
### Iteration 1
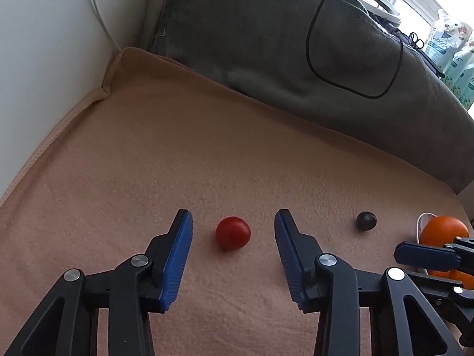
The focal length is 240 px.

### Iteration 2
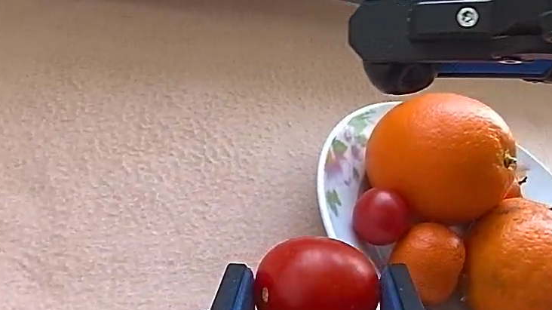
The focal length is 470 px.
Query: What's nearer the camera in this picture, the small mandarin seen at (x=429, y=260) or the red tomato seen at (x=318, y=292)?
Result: the red tomato
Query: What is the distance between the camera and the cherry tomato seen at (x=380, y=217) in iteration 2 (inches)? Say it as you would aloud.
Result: eight inches
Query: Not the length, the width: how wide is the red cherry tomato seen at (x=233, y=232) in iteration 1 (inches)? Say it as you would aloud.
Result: one inch
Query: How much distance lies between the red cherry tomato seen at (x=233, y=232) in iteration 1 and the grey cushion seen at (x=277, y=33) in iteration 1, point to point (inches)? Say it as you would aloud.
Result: ten inches
